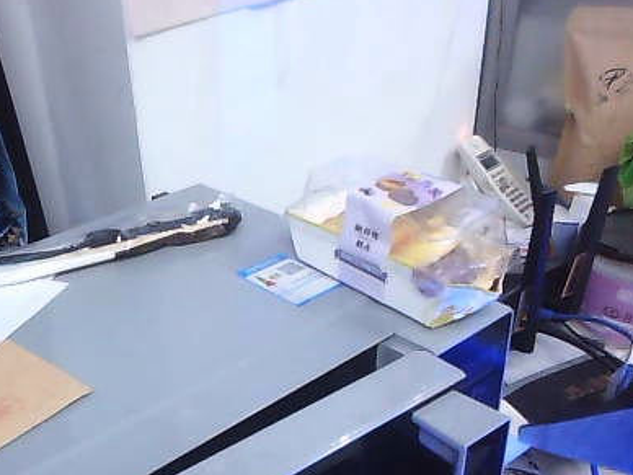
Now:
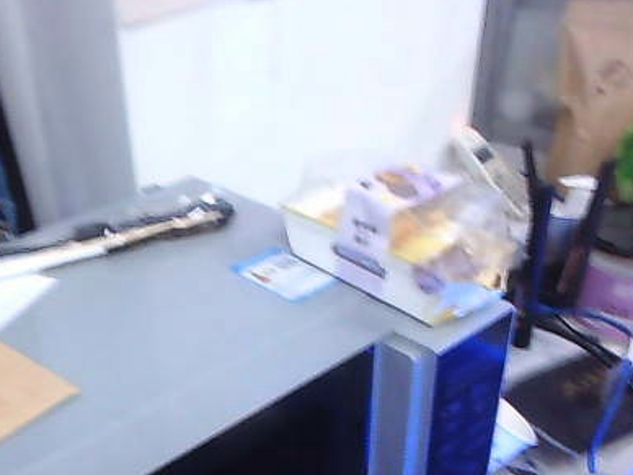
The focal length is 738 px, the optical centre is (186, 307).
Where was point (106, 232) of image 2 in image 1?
[118, 239]
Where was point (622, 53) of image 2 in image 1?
[624, 59]
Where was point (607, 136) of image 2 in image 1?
[610, 142]
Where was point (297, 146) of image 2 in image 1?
[303, 152]
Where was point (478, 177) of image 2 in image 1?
[484, 183]
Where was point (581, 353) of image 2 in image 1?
[584, 357]
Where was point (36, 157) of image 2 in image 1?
[48, 164]
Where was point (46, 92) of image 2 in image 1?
[57, 101]
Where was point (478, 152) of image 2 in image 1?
[483, 159]
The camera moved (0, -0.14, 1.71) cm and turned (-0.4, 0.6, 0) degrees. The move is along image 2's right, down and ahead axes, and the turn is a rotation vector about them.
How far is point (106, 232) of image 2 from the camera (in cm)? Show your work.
Same point in image 1: (118, 239)
Lens distortion: small
Corrected for the turn = (118, 239) rotated by (0.4, -0.6, 0) degrees = (110, 234)
Shift in x = 110 - 106 = 4 px, too small to triangulate
Estimated depth ≈ 55.0 cm
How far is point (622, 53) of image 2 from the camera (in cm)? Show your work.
Same point in image 1: (624, 59)
Lens distortion: small
Corrected for the turn = (624, 59) rotated by (0.4, -0.6, 0) degrees = (615, 55)
Shift in x = 615 - 622 = -7 px, too small to triangulate
Estimated depth ≈ 99.4 cm
